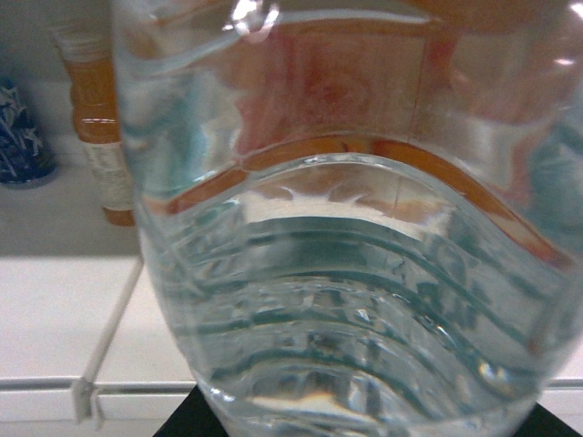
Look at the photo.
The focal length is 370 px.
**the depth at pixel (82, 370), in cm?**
28.0

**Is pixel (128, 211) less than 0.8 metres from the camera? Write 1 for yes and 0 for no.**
1

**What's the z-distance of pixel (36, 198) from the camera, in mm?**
468

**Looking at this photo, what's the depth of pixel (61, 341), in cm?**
30.1

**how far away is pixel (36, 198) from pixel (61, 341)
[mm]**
255

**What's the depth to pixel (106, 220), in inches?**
17.2

